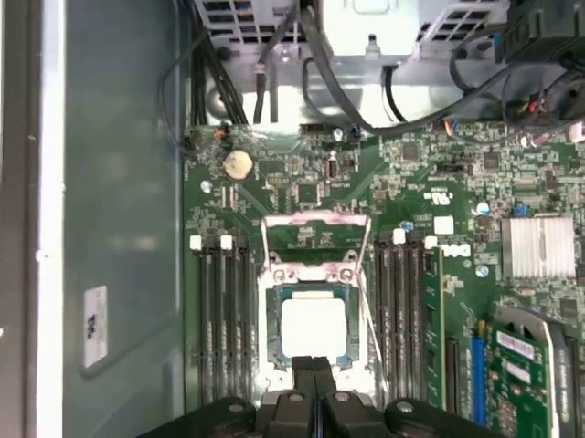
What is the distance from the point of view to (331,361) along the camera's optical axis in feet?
0.803

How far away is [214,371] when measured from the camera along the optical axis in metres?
0.251

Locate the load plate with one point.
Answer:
(315, 220)

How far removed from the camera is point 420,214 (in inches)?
10.13

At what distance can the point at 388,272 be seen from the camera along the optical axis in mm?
252

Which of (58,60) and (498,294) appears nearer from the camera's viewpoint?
(58,60)

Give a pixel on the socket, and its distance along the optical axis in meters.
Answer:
(271, 315), 0.253 meters

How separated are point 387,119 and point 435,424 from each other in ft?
0.735

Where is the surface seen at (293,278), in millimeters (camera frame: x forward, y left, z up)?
(251, -2, -39)

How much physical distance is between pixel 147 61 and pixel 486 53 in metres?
0.246

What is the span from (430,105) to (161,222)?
21.2 cm

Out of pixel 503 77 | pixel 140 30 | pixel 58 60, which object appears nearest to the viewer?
pixel 58 60

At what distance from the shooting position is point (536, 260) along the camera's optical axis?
0.811 ft

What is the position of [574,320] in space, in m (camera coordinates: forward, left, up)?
(0.254, -0.201, -0.069)

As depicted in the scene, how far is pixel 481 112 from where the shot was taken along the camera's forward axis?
10.71 inches

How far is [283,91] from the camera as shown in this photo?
0.900 ft

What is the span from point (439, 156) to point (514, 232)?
73 mm

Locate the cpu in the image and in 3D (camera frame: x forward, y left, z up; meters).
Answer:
[313,329], at (0.246, -0.015, -0.073)

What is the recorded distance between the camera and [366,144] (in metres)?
0.259

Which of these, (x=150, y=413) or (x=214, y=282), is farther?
(x=214, y=282)
